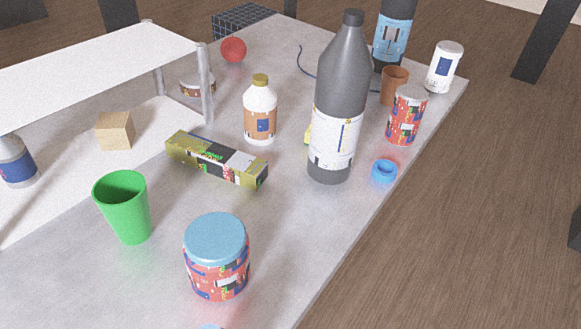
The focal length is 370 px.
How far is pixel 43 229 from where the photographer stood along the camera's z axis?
0.60 m

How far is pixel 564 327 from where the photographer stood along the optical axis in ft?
4.75

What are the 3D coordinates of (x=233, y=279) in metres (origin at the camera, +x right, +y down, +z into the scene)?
(-0.075, 0.152, 0.500)

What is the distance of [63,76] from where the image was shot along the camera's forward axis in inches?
23.60

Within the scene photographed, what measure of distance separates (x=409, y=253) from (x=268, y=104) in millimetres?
1224

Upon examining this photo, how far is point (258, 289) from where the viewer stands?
547 mm

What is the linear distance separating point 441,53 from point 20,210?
921 millimetres

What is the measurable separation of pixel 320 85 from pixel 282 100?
33.0 centimetres

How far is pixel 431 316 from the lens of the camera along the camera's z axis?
4.781 ft

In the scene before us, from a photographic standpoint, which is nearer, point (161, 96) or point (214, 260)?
point (214, 260)

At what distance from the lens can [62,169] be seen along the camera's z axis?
2.273ft

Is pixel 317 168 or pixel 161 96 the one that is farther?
pixel 161 96

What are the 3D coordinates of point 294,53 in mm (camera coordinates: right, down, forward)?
(11, -324, 1089)

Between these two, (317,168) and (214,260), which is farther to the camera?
(317,168)

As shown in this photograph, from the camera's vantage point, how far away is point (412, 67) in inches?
42.19

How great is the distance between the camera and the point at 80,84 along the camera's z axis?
23.06 inches

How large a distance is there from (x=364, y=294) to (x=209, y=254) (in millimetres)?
1194
